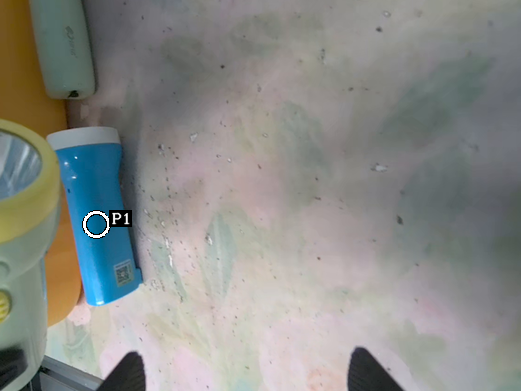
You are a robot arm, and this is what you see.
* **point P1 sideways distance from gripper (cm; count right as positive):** -9.9
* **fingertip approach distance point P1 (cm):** 12.0
